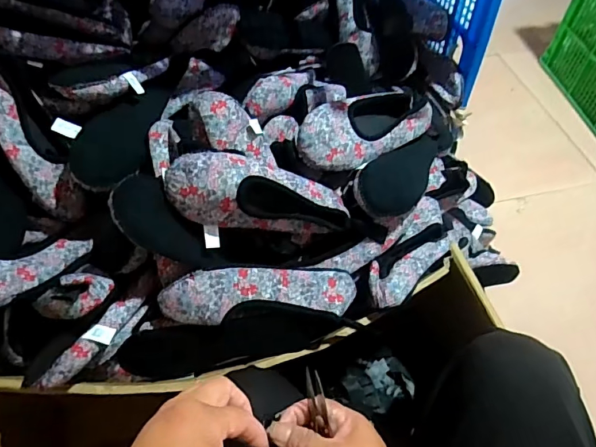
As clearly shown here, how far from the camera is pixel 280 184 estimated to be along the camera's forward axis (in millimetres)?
605

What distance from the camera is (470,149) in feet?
4.365

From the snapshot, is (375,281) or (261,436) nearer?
(261,436)

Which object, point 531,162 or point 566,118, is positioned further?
point 566,118

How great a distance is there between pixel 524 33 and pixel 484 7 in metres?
1.295

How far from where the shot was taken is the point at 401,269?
2.191ft

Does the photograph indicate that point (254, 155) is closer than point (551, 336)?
Yes

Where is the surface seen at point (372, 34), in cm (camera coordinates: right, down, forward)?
(15.6, -39.2, 93.9)

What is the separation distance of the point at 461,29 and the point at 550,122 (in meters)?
0.618

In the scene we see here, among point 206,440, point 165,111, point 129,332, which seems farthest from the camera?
point 165,111

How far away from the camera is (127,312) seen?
60.6cm

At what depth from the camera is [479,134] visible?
53.94 inches

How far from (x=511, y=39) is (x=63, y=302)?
1.756 meters

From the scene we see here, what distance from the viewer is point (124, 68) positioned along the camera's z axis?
70.2 centimetres

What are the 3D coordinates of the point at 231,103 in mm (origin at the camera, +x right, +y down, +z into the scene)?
(-90, -164, 629)

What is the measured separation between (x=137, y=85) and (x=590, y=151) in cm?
126.9

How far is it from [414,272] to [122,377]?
0.447 metres

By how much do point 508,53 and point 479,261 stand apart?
1.162m

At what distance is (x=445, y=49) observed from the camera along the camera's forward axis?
3.066 ft

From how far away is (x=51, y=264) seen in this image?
0.625m

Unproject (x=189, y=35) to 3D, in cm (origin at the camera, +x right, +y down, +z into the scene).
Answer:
(-19.4, -33.8, 82.9)

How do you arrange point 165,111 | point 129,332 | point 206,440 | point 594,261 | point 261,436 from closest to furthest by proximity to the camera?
point 206,440 < point 261,436 < point 129,332 < point 165,111 < point 594,261

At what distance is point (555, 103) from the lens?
1.451m
